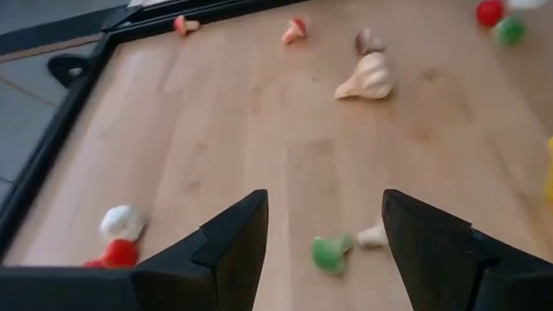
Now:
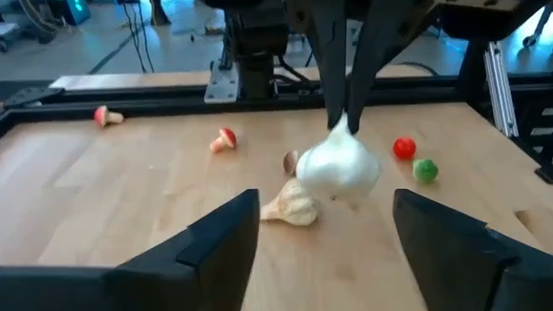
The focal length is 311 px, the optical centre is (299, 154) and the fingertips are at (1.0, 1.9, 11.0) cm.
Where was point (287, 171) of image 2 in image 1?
[360, 50]
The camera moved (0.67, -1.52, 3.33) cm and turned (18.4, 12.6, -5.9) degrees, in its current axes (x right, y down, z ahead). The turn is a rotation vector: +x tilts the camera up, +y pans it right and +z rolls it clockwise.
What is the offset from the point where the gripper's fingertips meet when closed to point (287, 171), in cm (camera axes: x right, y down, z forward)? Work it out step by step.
In image 1: (360, 50)
Lens distortion: small
Corrected for the turn = (360, 50) rotated by (-18.4, -12.6, 5.9) degrees = (294, 158)
Parallax in y = 158 − 171 = -13 px
Pixels from centre = 158 − 154 = 4 px
Depth = (focal length × move down − pixels from centre × move ahead) / parallax = (311 × (-1.52) − 4 × 3.33) / (-13) = (-472.72 − 13.32) / (-13) = -486.04 / (-13) = 37.4 cm
Right of the camera = (x − centre x) × depth / focal length = (287 − 299) × 37.4 / 311 = -1.4 cm
Down from the camera = (y − centre y) × depth / focal length = (171 − 154) × 37.4 / 311 = 2.0 cm
From the fingertips = (right, down, depth) − fingertips = (-1.4, 2.0, 37.4) − (1.0, 1.9, 11.0) = (-2.4, 0.1, 26.4) cm
Would closing now pinch that exact spot? no
